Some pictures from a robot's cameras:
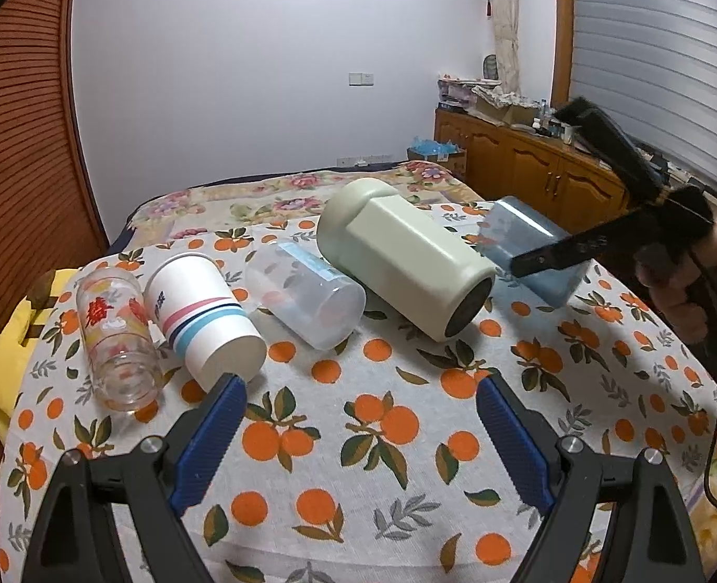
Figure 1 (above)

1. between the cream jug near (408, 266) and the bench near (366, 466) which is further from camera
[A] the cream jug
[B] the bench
[A] the cream jug
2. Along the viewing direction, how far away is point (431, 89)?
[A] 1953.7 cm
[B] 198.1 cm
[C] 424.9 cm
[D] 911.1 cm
[B] 198.1 cm
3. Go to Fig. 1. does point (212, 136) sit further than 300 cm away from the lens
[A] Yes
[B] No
[B] No
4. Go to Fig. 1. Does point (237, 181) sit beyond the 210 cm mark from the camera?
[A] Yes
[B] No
[B] No
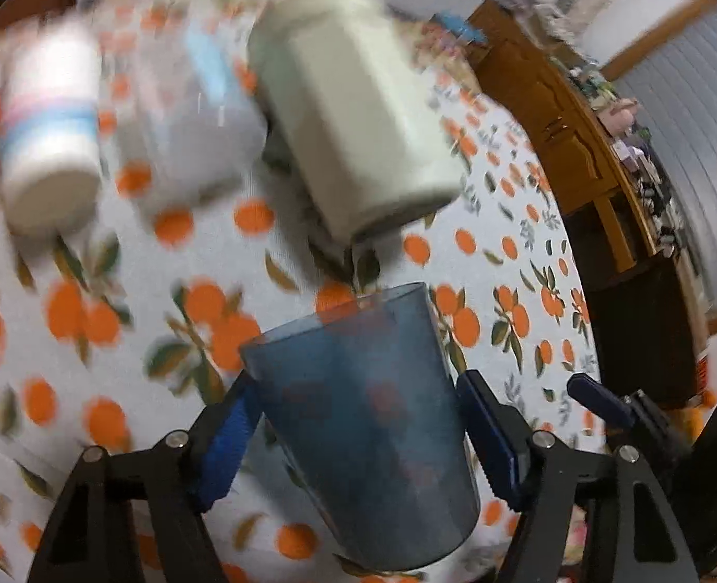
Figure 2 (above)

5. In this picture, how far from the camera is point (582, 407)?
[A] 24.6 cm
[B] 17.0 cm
[A] 24.6 cm
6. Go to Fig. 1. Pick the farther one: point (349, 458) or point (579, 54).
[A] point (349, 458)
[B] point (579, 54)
[B] point (579, 54)
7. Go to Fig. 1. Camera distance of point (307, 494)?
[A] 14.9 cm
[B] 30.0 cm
[A] 14.9 cm
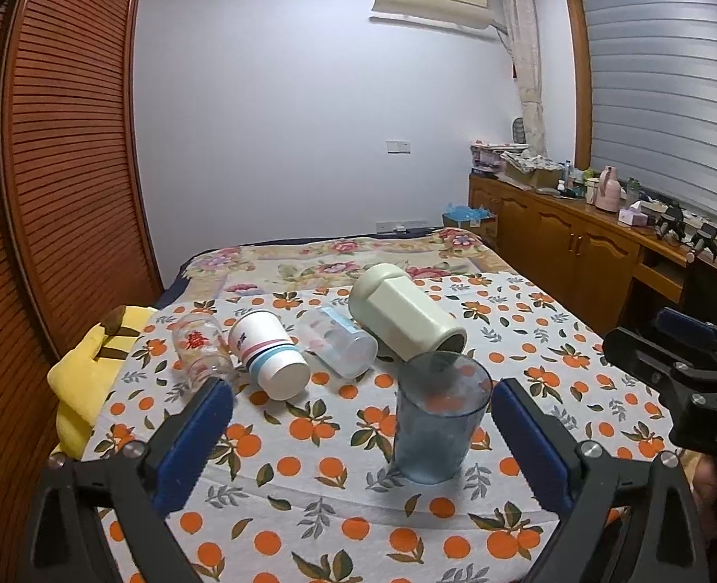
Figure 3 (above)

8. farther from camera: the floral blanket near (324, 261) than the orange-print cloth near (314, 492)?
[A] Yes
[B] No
[A] Yes
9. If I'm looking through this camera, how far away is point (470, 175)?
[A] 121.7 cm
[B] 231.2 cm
[B] 231.2 cm
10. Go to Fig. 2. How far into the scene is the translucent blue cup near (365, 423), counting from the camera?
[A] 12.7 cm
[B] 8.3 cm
[B] 8.3 cm
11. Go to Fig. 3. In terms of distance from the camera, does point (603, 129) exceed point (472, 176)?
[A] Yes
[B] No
[B] No
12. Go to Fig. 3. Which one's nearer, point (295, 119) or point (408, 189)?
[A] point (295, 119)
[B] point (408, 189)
[A] point (295, 119)
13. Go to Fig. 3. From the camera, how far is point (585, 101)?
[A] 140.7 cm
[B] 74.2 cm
[A] 140.7 cm
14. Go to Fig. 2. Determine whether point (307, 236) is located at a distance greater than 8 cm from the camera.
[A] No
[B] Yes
[B] Yes
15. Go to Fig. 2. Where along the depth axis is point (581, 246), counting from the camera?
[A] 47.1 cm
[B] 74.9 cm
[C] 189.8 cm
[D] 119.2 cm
[D] 119.2 cm
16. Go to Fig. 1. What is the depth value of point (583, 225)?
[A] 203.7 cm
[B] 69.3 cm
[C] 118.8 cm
[C] 118.8 cm
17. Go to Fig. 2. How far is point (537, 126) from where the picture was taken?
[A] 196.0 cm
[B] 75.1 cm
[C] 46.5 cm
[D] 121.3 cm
[D] 121.3 cm
